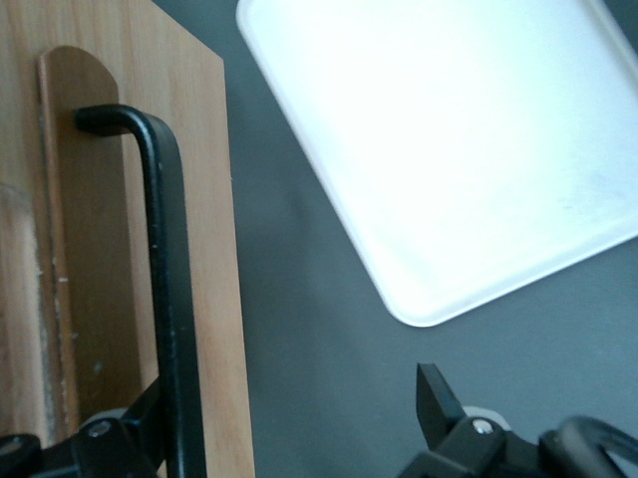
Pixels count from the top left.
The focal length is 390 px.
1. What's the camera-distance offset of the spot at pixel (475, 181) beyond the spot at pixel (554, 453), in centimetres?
27 cm
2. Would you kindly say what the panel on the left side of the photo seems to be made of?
Wood or wood-look board
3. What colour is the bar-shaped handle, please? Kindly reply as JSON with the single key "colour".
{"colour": "black"}
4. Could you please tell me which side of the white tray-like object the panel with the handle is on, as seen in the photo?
To its left
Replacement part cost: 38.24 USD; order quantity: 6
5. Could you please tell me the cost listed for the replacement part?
The replacement part cost is listed as 38.24 USD.
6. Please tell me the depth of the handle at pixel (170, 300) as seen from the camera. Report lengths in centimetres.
12 cm
